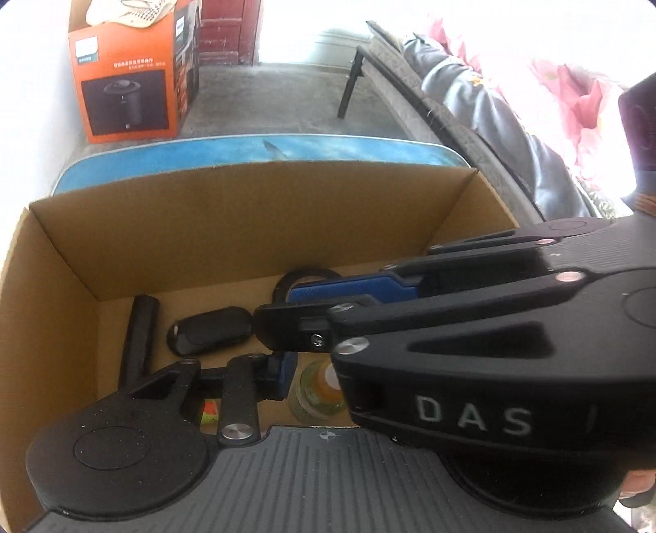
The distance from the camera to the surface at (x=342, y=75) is one hundred fifty-eight centimetres.
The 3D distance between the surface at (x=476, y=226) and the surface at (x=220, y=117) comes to one hundred twenty-three centimetres.
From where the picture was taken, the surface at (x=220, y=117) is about one hundred twelve centimetres away.
